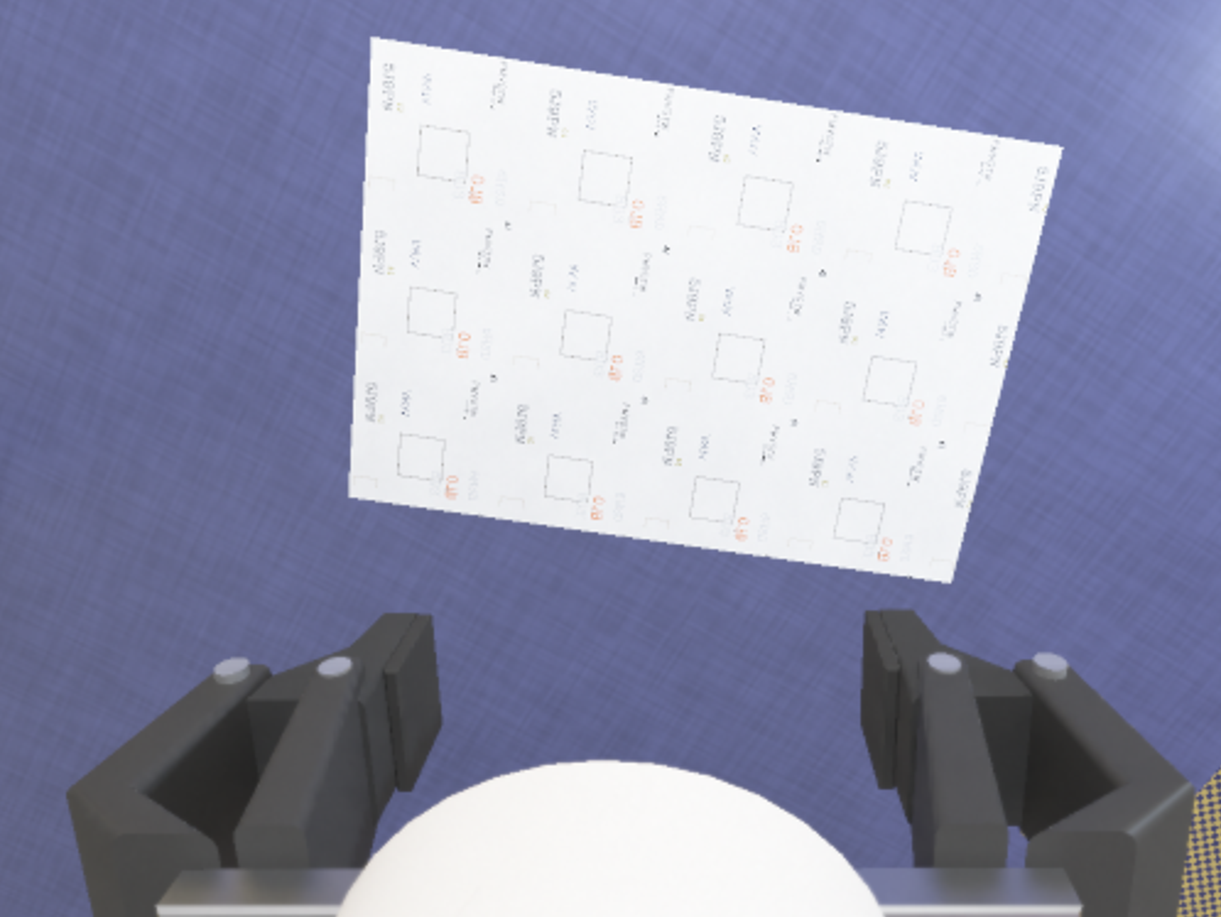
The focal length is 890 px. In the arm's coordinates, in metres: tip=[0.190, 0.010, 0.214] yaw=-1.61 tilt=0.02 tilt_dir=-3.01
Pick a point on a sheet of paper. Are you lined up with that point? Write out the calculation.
Sheet of paper: pixel (682, 310)
Spot straight below the gripper: (679, 336)
Gap right in the picture: about 0.002 m
Gap up in the picture: about 0.012 m
Picture right, in the arm's axes = (cos(yaw), sin(yaw)) = (cos(-1.61), sin(-1.61)) = (-0.039, -0.999)
Picture up, in the arm's axes = (-sin(yaw), cos(yaw)) = (0.999, -0.039)
Move = gap right * picture right + gap up * picture up = 0.002 * (-0.039, -0.999) + 0.012 * (0.999, -0.039) = (0.012, -0.002) m
New position = tip + move = (0.190, 0.010) + (0.012, -0.002) = (0.202, 0.008) m
Length of the move = sqrt(0.012^2 + (-0.002)^2) = 0.012 m
Lined up (within 0.02 m)? 0.012 < 0.02, so yes
